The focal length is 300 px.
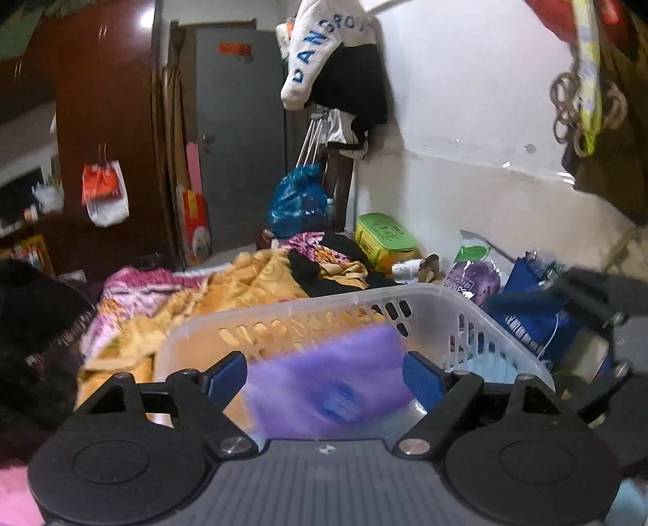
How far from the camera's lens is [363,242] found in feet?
4.04

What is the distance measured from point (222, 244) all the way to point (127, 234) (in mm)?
862

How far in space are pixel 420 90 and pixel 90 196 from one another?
207.7 centimetres

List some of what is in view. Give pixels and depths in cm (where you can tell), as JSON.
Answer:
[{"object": "purple soft pack", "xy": [324, 384]}, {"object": "orange blanket", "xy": [242, 291], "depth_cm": 102.9}, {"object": "green box", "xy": [385, 239], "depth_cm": 116.0}, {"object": "clear plastic basket", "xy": [481, 323]}, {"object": "purple bag", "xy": [474, 278], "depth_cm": 85.1}, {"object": "blue bag", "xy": [531, 316]}]

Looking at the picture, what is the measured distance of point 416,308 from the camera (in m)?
0.31

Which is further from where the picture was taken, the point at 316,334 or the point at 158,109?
the point at 158,109

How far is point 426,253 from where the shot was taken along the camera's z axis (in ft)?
3.75

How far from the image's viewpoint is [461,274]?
891 millimetres

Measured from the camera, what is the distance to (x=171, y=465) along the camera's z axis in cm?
4.9

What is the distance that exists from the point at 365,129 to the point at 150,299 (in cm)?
109.8

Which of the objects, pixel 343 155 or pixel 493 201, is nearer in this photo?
pixel 493 201

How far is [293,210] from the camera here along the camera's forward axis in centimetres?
146.0

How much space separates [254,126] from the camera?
2.21 m

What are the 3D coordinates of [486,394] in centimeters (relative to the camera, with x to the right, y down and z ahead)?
(5.6, 3.7, 8.9)

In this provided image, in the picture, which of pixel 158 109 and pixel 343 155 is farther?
pixel 158 109

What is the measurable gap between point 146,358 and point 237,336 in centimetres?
58.3

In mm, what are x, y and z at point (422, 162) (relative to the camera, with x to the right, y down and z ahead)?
(377, -479, 1039)

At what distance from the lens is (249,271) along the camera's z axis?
1089 mm
